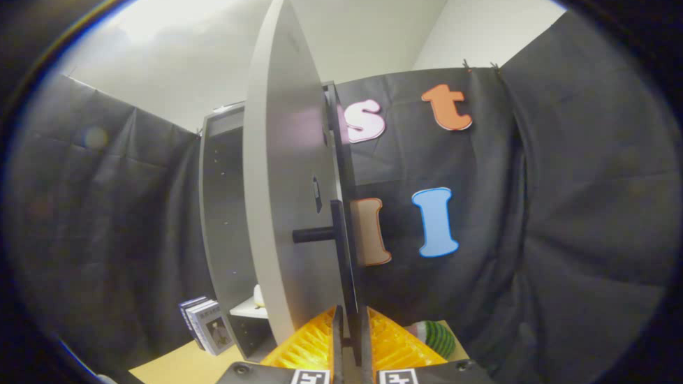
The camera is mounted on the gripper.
Can you tell how far the spot at pixel 412,299 is from the camera?
A) 832 mm B) 396 mm
A
Which one is farther, camera-wise: the spot at pixel 165,197 or the spot at pixel 223,156?
A) the spot at pixel 223,156 B) the spot at pixel 165,197
B
Is the spot at pixel 335,45 further back in the scene than the spot at pixel 469,142?
A) Yes B) No
A
depth from camera for the spot at pixel 541,188
A) 1068 mm B) 605 mm
B
Judge whether the spot at pixel 431,237 lies more than 400 mm away from the camera.
A) Yes B) No
A
